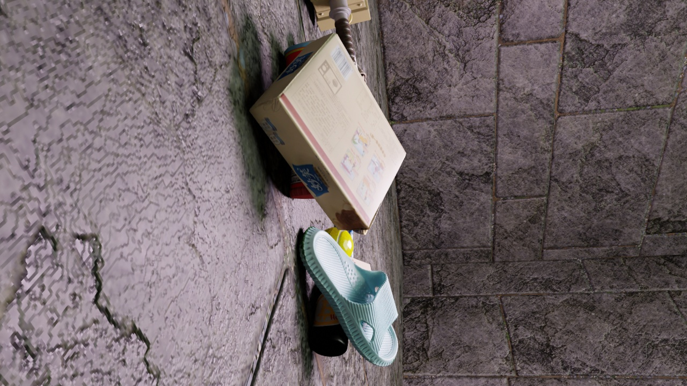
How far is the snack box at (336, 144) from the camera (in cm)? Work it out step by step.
Opposite edges: (283, 70), (382, 202)
Real size ≈ 21.4 cm
Size in the image = √((382 − 283)² + (202 − 70)²) = 165 px
Focal length ≈ 490 px
Depth = focal length × real size / size in the image = 490 × 21.4 / 165 = 63.6 cm
